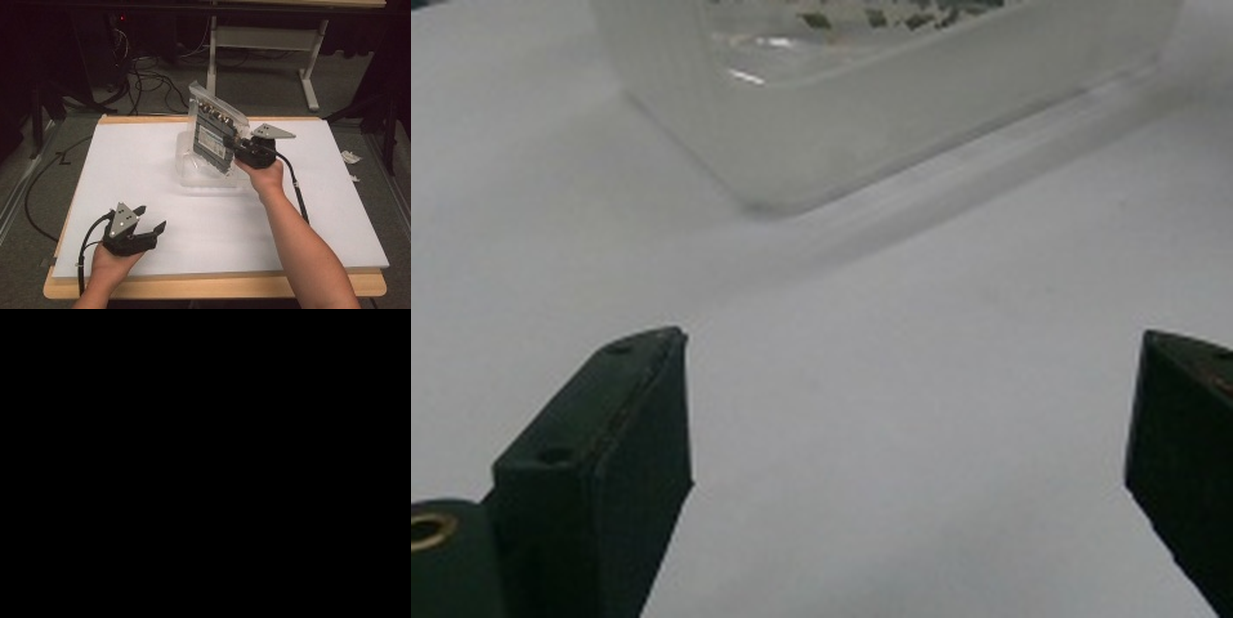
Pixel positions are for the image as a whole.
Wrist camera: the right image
- Camera distance of the tub at x=884, y=67 (centimetres)?
= 23.7
- Guess how far the spot at pixel x=811, y=92 is from the lens. In centimetres, please.
= 22.6
- What depth would a depth sensor at the camera report for the spot at pixel x=1082, y=223 (centimetres)?
= 25.2
- I'd like to know how much farther the spot at pixel x=1179, y=43 is than the spot at pixel x=506, y=334 from where the camera is. In centimetres, please.
= 12.1
